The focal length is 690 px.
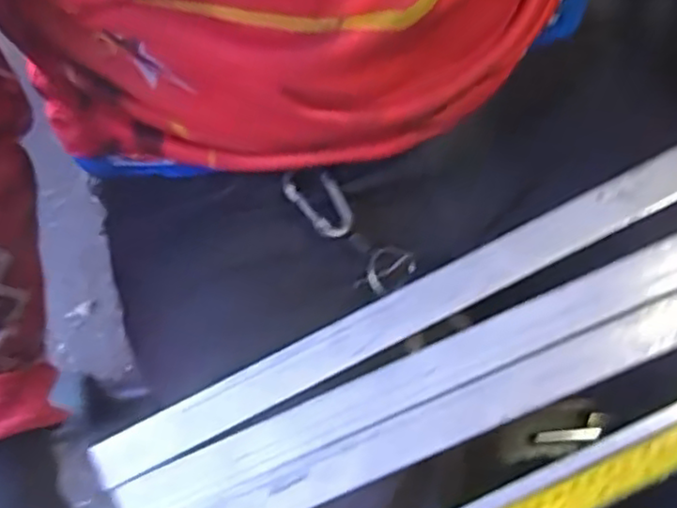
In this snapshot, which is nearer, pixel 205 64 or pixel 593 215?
pixel 205 64

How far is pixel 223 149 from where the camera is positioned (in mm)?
362

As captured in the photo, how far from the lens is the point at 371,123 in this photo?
355mm

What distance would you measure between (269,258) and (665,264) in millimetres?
213

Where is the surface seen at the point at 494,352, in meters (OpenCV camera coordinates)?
(0.083, 0.053, 0.371)

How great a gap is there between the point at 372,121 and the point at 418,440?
0.17 m

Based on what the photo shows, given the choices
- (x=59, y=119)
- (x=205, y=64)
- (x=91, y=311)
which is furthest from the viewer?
(x=91, y=311)

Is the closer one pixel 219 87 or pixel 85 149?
pixel 219 87

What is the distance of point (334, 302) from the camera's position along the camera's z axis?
1.305 ft

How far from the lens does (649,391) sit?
1.206 ft

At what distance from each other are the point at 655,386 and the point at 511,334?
3.08 inches

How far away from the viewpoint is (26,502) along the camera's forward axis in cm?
34.6

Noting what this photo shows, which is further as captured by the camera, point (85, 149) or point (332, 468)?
point (85, 149)

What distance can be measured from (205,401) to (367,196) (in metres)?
0.15

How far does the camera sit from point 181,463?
14.03 inches

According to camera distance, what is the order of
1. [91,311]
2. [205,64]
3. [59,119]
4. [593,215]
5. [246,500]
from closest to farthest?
[205,64]
[246,500]
[593,215]
[59,119]
[91,311]

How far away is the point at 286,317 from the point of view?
0.40 m

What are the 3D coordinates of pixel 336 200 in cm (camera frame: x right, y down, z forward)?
(-0.2, -2.9, 38.8)

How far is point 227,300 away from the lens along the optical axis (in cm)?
39.0

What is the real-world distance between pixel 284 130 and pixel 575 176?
0.17 meters

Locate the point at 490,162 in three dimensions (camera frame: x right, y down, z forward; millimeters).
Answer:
(85, -50, 399)

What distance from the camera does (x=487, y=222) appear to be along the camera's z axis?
39.9cm

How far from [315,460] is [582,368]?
147 millimetres
